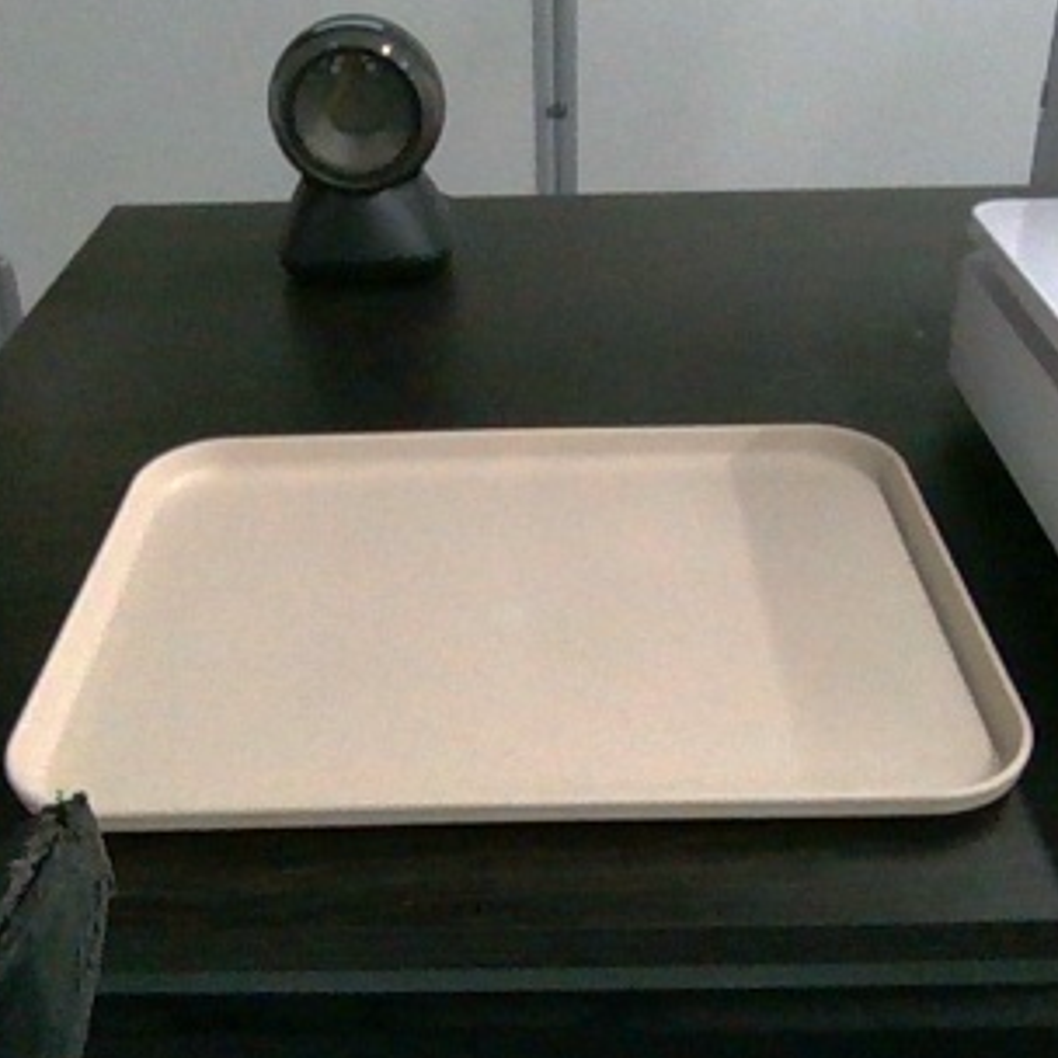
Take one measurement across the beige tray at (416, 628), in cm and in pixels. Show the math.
Real span ≈ 30.4 cm
Edges: (61, 636), (976, 617)
Apparent span = sqrt((976 - 61)^2 + (636 - 617)^2) = 915 px
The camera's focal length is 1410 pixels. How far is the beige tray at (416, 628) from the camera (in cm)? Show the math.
Distance = focal length * real span / apparent span = 1410 * 30.4 / 915 = 46.8 cm
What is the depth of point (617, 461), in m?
0.58
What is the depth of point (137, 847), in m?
0.42
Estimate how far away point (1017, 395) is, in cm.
51.9
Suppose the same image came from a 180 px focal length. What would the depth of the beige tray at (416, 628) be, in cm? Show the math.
Distance = focal length * real span / apparent span = 180 * 30.4 / 915 = 6.0 cm
